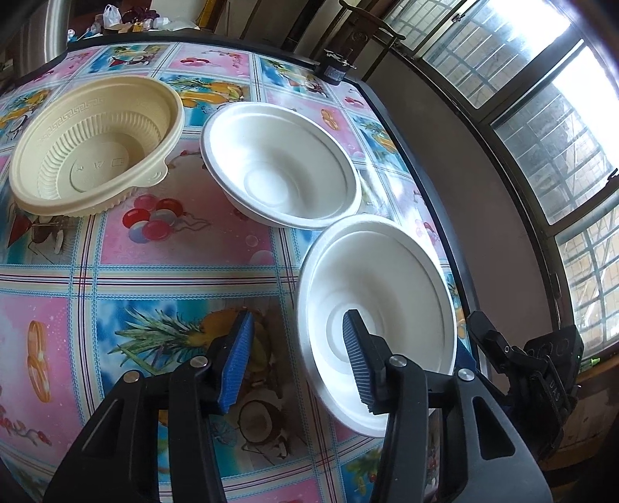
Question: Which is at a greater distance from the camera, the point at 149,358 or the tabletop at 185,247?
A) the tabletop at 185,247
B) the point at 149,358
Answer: A

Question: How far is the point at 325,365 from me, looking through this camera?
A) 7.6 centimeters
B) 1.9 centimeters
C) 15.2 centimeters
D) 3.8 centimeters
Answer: C

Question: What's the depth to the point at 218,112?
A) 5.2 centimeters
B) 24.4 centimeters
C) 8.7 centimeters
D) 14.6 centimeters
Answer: D

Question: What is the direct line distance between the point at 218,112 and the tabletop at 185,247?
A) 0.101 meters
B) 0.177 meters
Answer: A

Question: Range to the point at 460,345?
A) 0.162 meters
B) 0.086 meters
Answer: A

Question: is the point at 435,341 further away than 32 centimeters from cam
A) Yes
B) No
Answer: B

